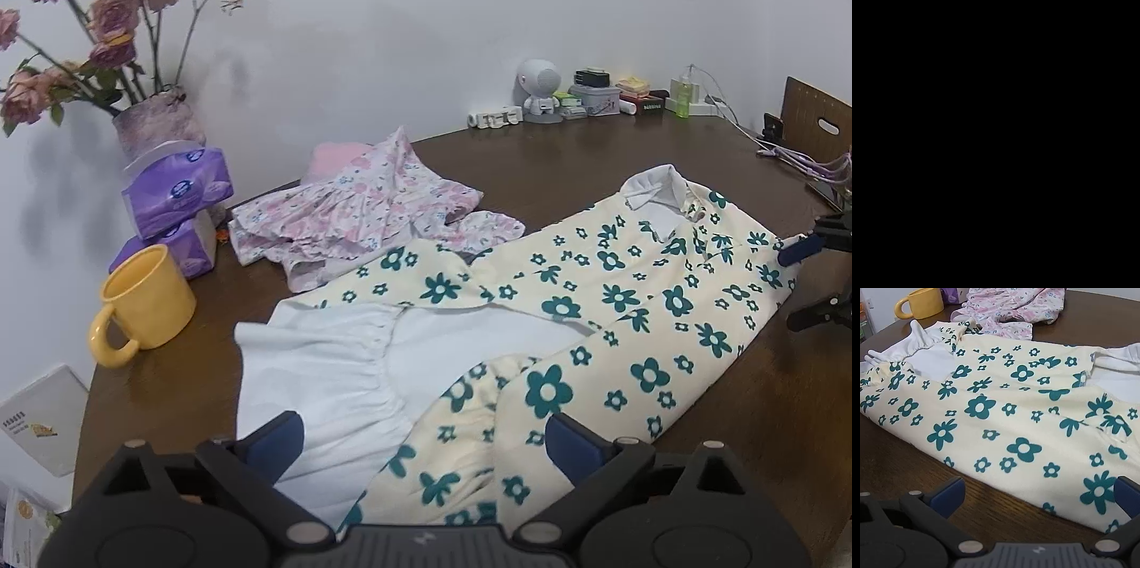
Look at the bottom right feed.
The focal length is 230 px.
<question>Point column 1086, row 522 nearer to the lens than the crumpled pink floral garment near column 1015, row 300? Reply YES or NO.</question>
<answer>YES</answer>
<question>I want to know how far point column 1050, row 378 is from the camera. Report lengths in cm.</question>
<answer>27.2 cm</answer>
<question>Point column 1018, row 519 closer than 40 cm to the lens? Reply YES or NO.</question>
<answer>YES</answer>
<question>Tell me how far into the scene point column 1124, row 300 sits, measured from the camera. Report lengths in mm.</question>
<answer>502 mm</answer>
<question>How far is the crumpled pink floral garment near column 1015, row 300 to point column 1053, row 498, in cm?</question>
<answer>45.1 cm</answer>
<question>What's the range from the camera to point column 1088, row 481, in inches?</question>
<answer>6.6 in</answer>
